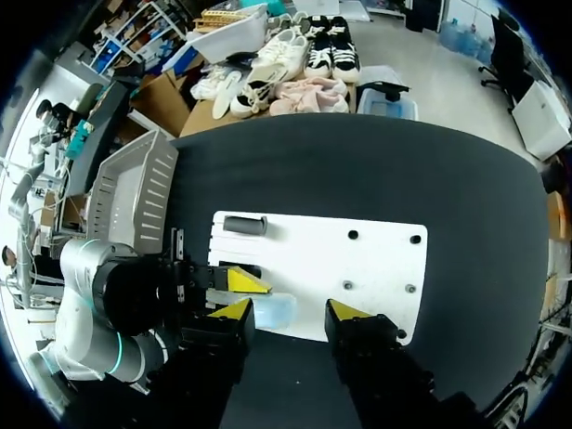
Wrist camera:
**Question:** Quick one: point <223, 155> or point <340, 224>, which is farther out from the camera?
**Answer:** It would be point <223, 155>.

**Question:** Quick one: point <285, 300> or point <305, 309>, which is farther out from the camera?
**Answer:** It would be point <305, 309>.

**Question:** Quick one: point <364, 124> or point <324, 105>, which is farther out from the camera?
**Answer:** It would be point <324, 105>.

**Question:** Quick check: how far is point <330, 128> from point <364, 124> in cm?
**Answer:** 5.4 cm or so.

